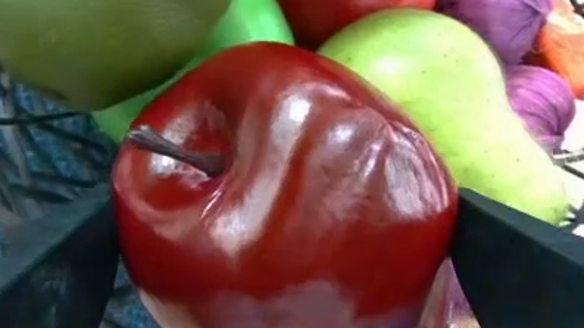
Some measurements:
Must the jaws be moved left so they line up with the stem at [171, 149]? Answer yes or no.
yes

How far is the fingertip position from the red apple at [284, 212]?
About 27 millimetres straight-line.

